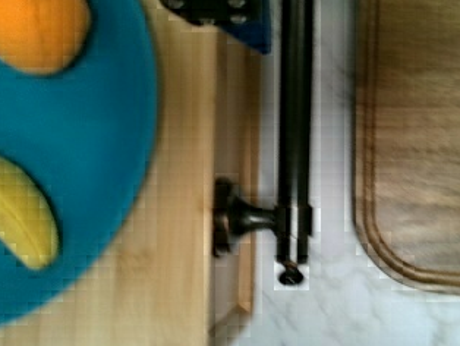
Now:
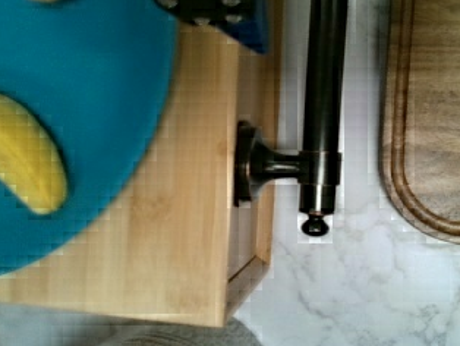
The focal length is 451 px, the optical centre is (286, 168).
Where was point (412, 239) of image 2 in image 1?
[387, 286]
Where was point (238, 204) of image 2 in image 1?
[217, 257]
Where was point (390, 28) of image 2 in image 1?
[355, 90]
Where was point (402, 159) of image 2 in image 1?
[373, 210]
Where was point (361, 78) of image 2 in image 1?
[334, 136]
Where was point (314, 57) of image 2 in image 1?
[285, 122]
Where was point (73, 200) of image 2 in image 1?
[64, 258]
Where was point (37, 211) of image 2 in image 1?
[33, 269]
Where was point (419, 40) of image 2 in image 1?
[382, 101]
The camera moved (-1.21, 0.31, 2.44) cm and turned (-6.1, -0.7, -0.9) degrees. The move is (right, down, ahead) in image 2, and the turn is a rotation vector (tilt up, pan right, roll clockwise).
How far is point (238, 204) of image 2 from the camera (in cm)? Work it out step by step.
In image 1: (217, 257)
Lens distortion: small
Corrected for the turn = (217, 257) rotated by (6.1, 0.7, 0.9) degrees = (223, 207)
Disparity in x = 223 - 238 = -15 px
Pixels from centre = 223 - 286 = -63 px
Depth = (focal length * move right - pixels from centre * move ahead) / disparity = (451 * (-1.21) - (-63) * 2.44) / (-15) = (-545.71 - (-153.72)) / (-15) = -391.99 / (-15) = 26.1 cm
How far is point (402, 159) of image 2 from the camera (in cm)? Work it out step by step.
In image 1: (373, 210)
Lens distortion: small
Corrected for the turn = (373, 210) rotated by (6.1, 0.7, 0.9) degrees = (378, 163)
Disparity in x = 378 - 402 = -24 px
Pixels from centre = 378 - 286 = 92 px
Depth = (focal length * move right - pixels from centre * move ahead) / disparity = (451 * (-1.21) - 92 * 2.44) / (-24) = (-545.71 - 224.48) / (-24) = -770.19 / (-24) = 32.1 cm
